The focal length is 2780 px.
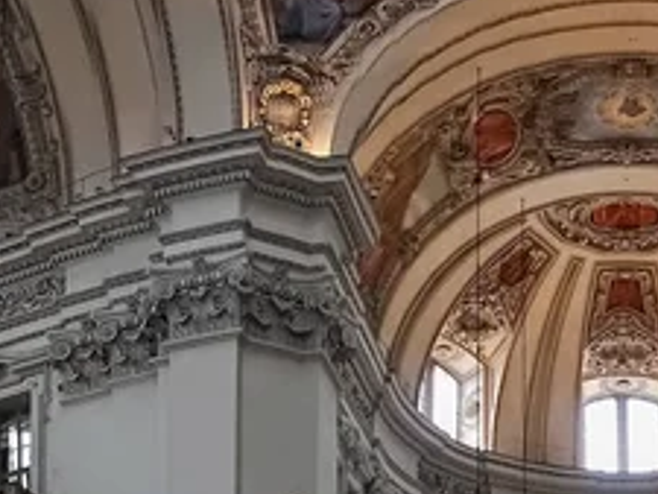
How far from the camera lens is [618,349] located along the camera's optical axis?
118 feet

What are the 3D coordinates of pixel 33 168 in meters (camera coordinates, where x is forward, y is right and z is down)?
(26.87, -2.85, -0.76)

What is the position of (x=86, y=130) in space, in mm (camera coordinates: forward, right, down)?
(26381, -2302, -1109)

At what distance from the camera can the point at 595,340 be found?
36.0 metres

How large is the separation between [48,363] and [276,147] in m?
3.03

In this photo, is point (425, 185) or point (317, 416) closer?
point (317, 416)

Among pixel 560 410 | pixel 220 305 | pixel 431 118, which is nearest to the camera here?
pixel 220 305

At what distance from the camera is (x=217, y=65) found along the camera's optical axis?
2554 centimetres

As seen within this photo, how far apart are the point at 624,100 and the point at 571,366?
5962 millimetres

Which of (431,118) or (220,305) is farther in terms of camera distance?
(431,118)

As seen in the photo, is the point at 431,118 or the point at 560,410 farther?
the point at 560,410

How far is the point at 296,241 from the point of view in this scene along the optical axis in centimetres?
2531

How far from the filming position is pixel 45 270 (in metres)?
26.4

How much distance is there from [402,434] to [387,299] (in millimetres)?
1621

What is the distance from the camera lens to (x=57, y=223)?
2615cm

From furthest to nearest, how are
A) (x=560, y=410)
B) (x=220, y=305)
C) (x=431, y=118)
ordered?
(x=560, y=410) > (x=431, y=118) > (x=220, y=305)

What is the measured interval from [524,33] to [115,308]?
5.71 meters

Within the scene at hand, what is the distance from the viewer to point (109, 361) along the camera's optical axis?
83.2 ft

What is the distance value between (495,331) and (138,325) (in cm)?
1099

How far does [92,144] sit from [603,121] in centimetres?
728

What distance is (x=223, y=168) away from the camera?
2492 centimetres

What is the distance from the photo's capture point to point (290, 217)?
2539cm

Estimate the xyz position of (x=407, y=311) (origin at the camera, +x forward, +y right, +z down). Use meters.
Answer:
(32.87, 0.93, 0.76)
